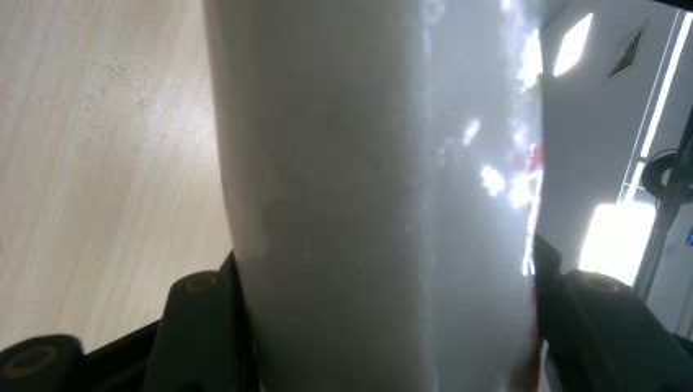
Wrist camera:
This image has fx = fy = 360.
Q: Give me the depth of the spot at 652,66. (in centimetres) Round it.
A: About 182cm.
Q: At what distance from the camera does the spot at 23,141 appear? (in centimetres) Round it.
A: About 15cm.
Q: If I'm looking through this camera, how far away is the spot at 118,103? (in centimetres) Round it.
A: About 19cm.
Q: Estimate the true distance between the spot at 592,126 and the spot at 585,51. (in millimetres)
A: About 488mm.
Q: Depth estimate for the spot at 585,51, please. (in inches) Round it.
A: About 84in.
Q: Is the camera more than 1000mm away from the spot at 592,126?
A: Yes.
